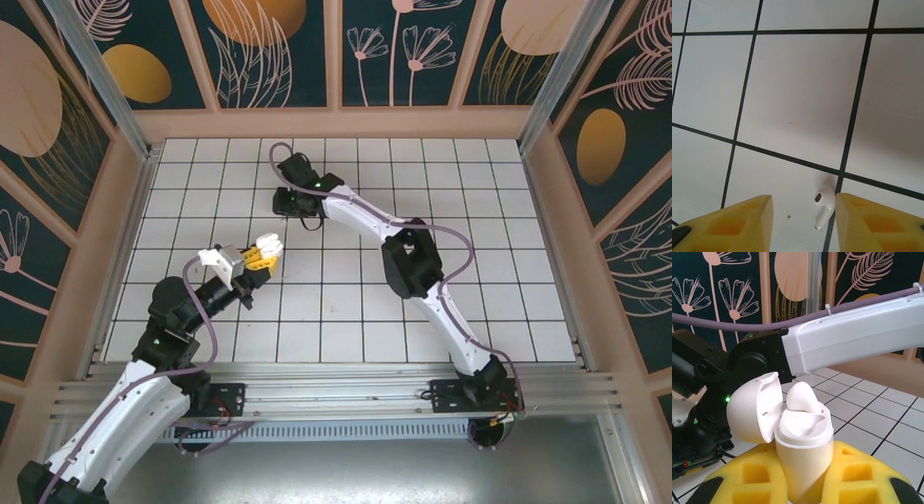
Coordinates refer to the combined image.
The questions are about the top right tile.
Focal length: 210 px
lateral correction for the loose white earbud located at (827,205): 0.017 meters right
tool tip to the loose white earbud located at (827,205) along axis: 0.038 meters
